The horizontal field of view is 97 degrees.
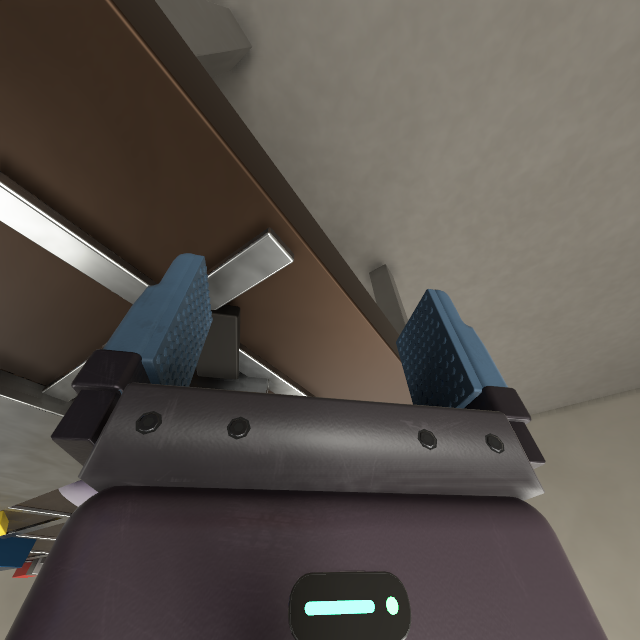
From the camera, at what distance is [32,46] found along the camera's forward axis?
10.7 centimetres

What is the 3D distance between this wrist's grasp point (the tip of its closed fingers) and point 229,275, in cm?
7.2

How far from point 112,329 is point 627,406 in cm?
296.1

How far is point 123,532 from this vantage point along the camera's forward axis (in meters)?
0.044

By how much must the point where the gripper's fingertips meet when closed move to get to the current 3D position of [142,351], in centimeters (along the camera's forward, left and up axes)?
(-5.6, 4.5, -1.5)

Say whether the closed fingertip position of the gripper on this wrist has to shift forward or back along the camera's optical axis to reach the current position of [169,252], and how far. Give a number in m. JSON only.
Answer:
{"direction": "forward", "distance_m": 0.040}

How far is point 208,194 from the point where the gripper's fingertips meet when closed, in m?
0.083

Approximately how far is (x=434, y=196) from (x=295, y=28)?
0.624 metres

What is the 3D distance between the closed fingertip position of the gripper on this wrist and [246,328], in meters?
0.106

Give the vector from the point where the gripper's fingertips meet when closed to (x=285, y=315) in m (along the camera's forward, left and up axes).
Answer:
(0.080, 0.024, -0.004)

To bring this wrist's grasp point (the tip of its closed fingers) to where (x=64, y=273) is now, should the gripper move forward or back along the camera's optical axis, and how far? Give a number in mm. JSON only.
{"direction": "forward", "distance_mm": 49}

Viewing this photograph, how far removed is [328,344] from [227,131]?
16.0cm

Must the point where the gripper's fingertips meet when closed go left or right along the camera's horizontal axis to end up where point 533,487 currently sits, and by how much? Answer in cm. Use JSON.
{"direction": "right", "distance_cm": 5.0}

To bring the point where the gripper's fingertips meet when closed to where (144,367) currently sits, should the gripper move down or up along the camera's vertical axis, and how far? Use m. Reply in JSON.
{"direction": "down", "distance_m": 0.020}

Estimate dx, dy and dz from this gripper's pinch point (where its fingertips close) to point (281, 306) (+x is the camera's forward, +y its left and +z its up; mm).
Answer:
(74, 26, 3)

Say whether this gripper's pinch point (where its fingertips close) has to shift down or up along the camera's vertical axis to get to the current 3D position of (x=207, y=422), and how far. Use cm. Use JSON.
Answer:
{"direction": "down", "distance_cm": 2.9}

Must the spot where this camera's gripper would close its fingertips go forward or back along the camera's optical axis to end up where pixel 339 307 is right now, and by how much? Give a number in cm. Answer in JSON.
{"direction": "forward", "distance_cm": 7.6}

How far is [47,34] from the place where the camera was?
0.105 meters

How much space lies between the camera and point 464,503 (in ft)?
0.191

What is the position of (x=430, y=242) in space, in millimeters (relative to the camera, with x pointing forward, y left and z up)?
(1124, -444, 311)
